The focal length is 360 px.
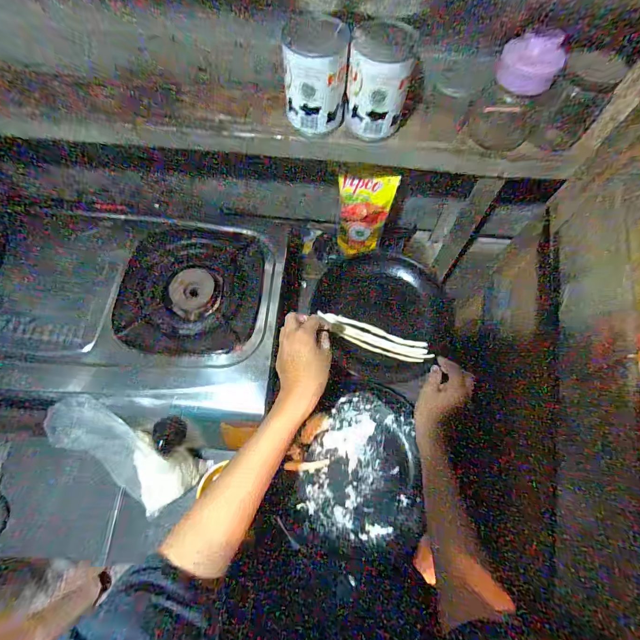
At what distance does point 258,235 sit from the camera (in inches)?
23.81

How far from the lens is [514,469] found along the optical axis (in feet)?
1.21

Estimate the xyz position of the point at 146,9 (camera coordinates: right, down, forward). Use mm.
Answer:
(-207, -371, 426)

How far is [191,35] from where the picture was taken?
0.46 meters

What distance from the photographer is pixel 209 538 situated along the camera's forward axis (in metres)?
0.34

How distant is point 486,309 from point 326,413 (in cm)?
29.7

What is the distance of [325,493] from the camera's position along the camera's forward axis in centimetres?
54.7

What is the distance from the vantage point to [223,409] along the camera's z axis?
1.861 feet

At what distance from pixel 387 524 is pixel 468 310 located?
343mm

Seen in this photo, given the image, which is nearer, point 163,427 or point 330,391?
point 163,427

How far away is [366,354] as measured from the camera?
62.8 cm

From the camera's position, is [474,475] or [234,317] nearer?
[474,475]

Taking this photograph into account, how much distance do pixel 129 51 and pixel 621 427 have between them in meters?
0.66

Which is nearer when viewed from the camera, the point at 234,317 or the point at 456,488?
the point at 456,488

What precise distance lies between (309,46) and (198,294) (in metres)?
0.37

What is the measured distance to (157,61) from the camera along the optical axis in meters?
0.46

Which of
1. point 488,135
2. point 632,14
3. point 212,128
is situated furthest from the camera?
point 212,128

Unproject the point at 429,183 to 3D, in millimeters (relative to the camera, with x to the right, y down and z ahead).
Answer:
(172, -215, 558)

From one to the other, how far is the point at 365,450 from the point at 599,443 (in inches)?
13.03

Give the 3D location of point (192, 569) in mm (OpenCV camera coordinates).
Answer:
(-115, 226, 323)

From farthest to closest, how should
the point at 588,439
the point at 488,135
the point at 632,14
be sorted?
the point at 488,135 > the point at 632,14 > the point at 588,439

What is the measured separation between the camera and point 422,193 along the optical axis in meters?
0.57

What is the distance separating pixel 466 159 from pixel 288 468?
0.53 meters
